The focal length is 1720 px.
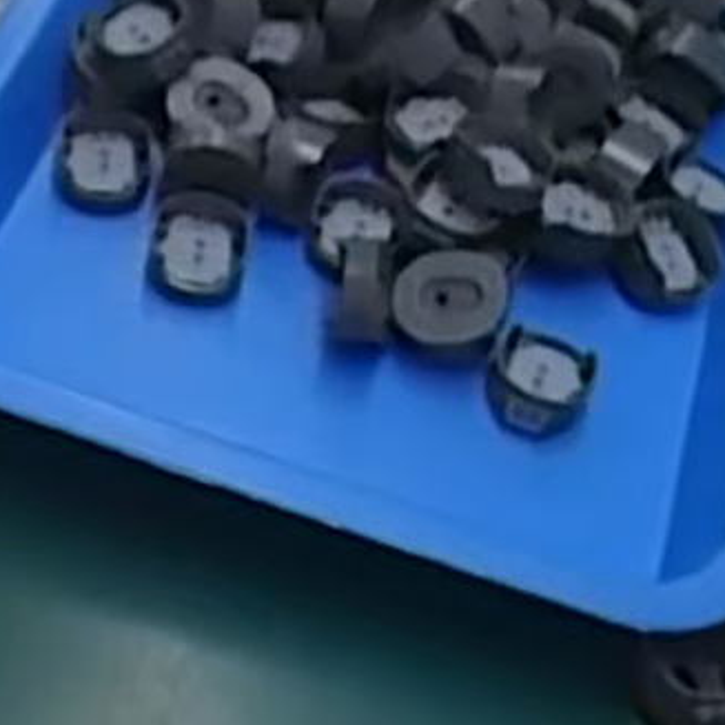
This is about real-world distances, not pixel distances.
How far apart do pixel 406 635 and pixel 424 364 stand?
7.9 cm

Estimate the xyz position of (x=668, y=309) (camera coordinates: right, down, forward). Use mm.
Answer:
(80, -14, 460)

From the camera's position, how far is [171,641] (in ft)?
1.262

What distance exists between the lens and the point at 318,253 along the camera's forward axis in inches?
17.70

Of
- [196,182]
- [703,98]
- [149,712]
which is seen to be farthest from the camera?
[703,98]

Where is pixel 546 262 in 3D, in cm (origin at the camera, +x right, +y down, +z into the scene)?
(4.8, -2.6, 45.8)

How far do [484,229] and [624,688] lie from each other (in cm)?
12.2

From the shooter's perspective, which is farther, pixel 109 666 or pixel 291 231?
pixel 291 231

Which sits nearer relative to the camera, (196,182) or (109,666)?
(109,666)

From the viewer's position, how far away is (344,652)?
1.255 ft

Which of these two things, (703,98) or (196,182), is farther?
(703,98)

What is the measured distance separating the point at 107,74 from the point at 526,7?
0.127m

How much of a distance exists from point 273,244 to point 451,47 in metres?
0.074

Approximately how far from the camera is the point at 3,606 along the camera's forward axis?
38.7 centimetres

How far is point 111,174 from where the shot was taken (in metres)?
0.451

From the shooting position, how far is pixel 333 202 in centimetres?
45.7

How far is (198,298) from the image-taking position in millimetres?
436

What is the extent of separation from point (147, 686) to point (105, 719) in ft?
0.039

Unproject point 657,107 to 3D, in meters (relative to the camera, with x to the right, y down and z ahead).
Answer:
(0.085, -0.073, 0.505)

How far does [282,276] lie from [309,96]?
55 millimetres

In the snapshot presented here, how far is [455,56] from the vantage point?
0.470 meters

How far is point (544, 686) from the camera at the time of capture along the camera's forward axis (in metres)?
0.388

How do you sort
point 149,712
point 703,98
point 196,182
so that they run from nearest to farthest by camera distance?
point 149,712 → point 196,182 → point 703,98
